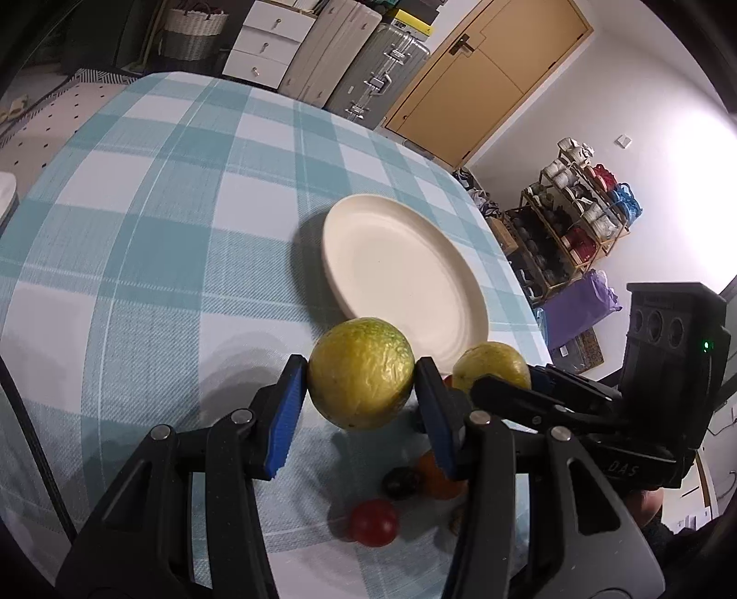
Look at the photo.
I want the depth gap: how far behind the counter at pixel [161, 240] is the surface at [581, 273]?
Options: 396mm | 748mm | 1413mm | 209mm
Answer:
1413mm
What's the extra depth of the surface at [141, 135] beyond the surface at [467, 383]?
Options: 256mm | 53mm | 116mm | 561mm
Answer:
53mm
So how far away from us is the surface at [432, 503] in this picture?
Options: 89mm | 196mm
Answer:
196mm
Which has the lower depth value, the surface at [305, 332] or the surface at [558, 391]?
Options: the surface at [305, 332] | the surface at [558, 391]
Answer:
the surface at [558, 391]
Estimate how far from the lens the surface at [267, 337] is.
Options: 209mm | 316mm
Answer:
209mm
